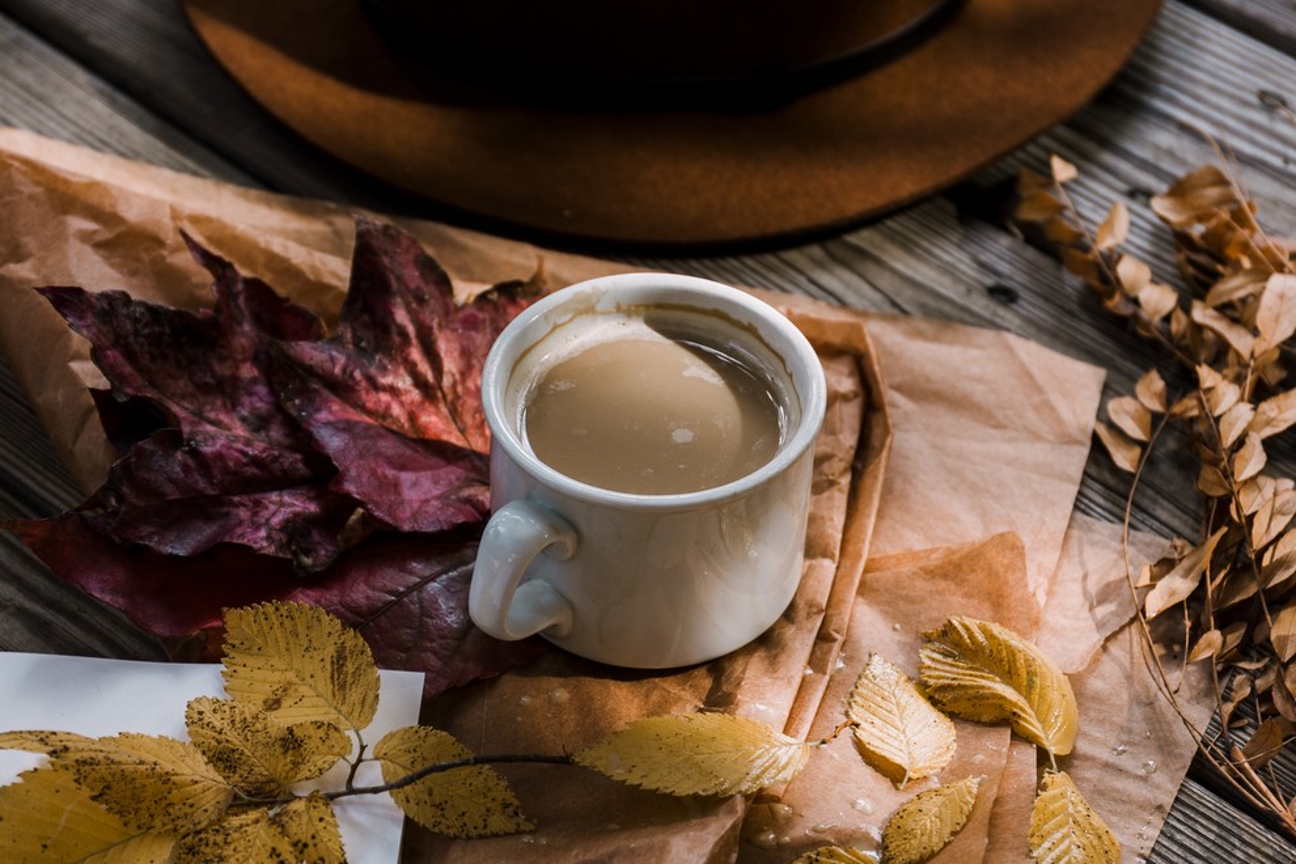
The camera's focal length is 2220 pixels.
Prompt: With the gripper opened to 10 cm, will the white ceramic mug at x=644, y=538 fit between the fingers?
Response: Yes

